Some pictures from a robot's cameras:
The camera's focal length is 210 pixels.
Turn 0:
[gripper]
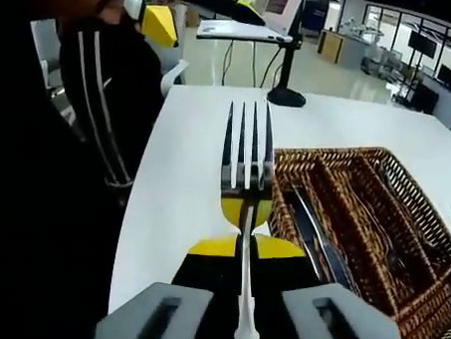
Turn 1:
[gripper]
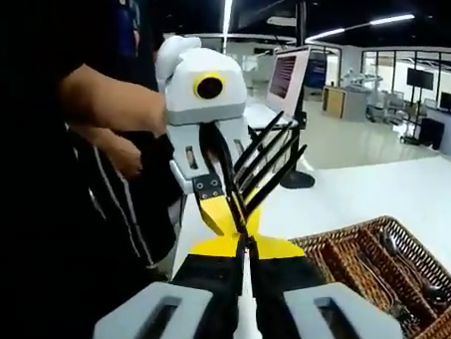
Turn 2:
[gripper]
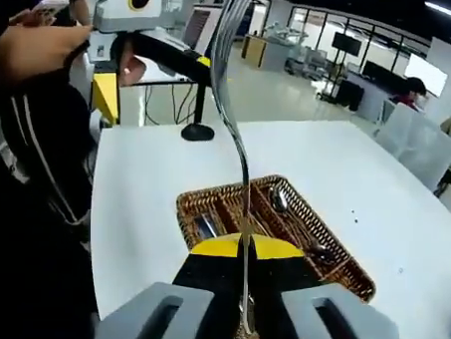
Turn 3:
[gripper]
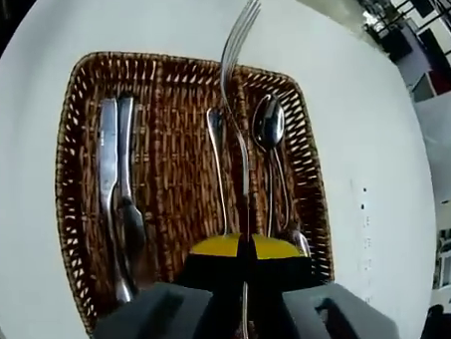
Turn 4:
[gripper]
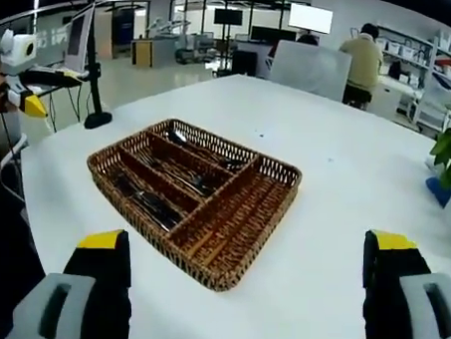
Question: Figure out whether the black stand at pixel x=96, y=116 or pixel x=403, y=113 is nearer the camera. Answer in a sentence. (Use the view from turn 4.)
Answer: Of pixel x=403, y=113 and the black stand at pixel x=96, y=116, the one in front from the camera's view is the black stand at pixel x=96, y=116.

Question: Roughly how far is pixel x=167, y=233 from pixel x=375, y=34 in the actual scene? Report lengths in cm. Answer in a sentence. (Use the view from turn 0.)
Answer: Measured point to point, pixel x=167, y=233 and pixel x=375, y=34 are 633.0 cm apart.

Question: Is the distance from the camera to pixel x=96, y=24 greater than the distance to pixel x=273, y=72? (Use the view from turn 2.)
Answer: No.

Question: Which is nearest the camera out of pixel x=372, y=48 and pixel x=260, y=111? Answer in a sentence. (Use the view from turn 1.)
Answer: Of pixel x=372, y=48 and pixel x=260, y=111, the lower depth value goes to pixel x=260, y=111.

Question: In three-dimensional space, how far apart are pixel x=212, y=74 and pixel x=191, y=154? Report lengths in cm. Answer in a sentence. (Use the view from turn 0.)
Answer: Pixel x=212, y=74 and pixel x=191, y=154 are 285.5 cm apart.

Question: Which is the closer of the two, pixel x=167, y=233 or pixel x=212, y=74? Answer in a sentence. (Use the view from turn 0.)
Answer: In the depth comparison of pixel x=167, y=233 and pixel x=212, y=74, the closer one is pixel x=167, y=233.

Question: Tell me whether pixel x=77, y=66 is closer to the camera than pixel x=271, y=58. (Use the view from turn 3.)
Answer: Yes.

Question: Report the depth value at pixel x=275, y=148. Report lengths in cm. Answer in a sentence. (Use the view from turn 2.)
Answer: The range from the camera to pixel x=275, y=148 is 66.8 cm.

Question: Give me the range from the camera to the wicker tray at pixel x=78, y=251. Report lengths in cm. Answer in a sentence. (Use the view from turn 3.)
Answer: The camera sees the wicker tray at pixel x=78, y=251 at a depth of 14.8 cm.

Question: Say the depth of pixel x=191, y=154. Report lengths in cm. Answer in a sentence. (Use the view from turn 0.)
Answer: In camera coordinates, pixel x=191, y=154 has a depth of 34.1 cm.

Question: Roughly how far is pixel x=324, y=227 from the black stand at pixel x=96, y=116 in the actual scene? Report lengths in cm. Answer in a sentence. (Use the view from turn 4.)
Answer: The distance separating pixel x=324, y=227 and the black stand at pixel x=96, y=116 is roughly 69.0 cm.

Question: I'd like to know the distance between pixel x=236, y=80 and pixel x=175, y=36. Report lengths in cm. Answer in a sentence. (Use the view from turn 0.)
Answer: Between pixel x=236, y=80 and pixel x=175, y=36, the distance is 285.1 cm.

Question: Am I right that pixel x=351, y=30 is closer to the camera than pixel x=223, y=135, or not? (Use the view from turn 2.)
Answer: No.

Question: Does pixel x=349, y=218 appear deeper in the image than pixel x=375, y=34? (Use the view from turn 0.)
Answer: No.

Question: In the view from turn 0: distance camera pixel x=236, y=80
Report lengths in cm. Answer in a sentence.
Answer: The camera is separated from pixel x=236, y=80 by 274.1 cm.

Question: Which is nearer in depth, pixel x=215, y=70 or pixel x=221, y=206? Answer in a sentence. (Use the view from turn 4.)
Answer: Of pixel x=215, y=70 and pixel x=221, y=206, the camera is closer to pixel x=221, y=206.

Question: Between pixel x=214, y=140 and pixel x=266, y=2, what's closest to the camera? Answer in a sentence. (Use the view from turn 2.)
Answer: Comparing pixel x=214, y=140 and pixel x=266, y=2, the smaller distance from the camera belongs to pixel x=214, y=140.

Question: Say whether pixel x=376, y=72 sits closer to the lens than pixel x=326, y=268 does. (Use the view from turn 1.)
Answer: No.

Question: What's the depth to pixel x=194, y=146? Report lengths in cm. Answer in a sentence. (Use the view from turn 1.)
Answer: In camera coordinates, pixel x=194, y=146 has a depth of 19.7 cm.

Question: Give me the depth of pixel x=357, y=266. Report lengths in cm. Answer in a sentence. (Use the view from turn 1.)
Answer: From where the picture was taken, pixel x=357, y=266 is about 29.4 cm away.

